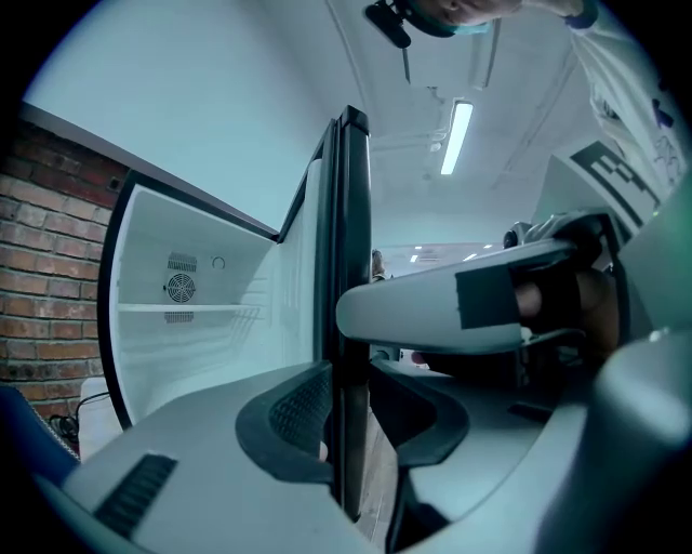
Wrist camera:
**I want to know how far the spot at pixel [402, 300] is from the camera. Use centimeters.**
Around 6.3 cm.

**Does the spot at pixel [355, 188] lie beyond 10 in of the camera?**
nope

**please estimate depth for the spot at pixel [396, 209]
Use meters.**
The spot at pixel [396, 209] sits about 3.095 m away.

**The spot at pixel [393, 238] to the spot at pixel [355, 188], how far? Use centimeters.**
roughly 327.5 cm

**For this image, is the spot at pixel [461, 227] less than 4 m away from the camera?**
yep

